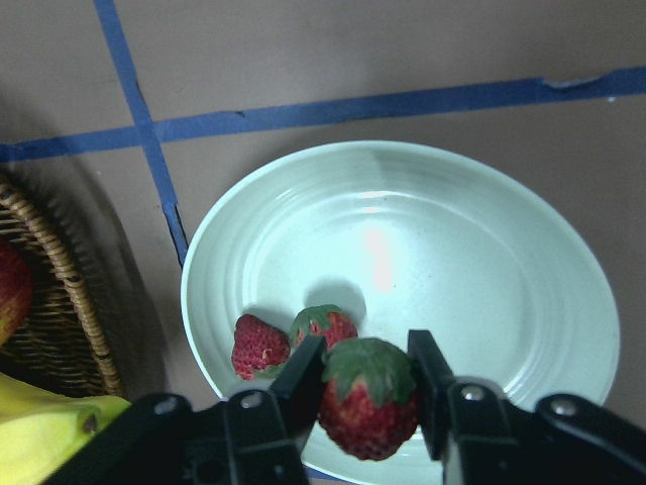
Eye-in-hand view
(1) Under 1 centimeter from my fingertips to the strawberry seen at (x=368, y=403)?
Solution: no
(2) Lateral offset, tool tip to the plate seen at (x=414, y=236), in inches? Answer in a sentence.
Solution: The horizontal offset in the image from the tool tip to the plate seen at (x=414, y=236) is 0.9 inches right.
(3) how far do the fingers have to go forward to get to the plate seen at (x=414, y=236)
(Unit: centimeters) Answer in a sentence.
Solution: The forward offset of the plate seen at (x=414, y=236) from the gripper's fingertips along the gripper's axis is 5.7 centimeters.
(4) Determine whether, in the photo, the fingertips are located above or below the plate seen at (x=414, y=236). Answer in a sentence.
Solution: In the photo, the fingertips are below the plate seen at (x=414, y=236).
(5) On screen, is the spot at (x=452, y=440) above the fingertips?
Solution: No.
